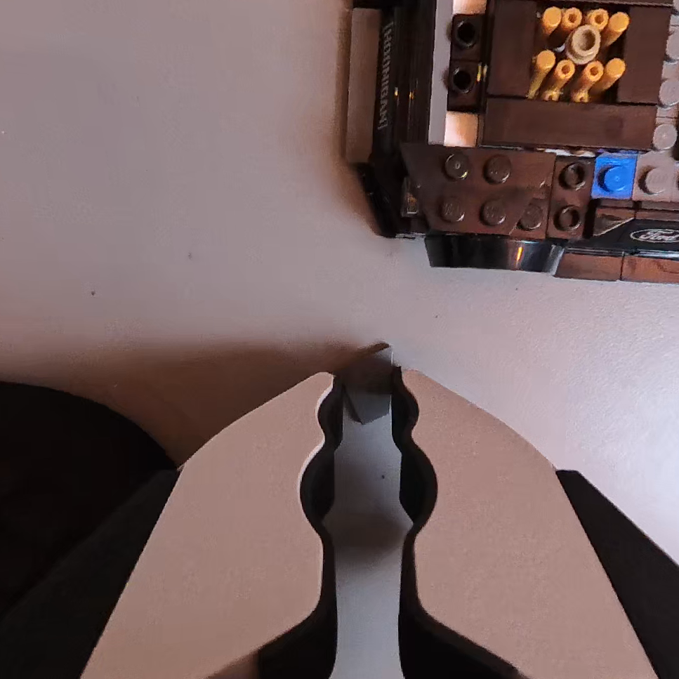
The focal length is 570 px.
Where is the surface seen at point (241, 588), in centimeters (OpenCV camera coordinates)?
(-1.3, 3.3, 7.1)

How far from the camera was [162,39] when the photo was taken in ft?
0.47

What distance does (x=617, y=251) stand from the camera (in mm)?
128

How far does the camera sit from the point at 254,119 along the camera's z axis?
14.4 cm

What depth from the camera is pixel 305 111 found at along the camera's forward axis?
0.470 ft

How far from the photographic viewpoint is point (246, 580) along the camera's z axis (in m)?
0.07

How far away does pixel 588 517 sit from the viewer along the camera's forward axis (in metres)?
0.08

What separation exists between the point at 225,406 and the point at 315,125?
73mm

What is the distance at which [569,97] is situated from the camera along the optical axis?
0.11 meters

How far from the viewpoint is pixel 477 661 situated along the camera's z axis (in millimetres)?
61

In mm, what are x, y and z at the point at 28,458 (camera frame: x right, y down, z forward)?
(-74, 30, 137)

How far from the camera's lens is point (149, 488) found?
0.09 meters

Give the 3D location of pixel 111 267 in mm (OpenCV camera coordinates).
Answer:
(-56, -16, 149)
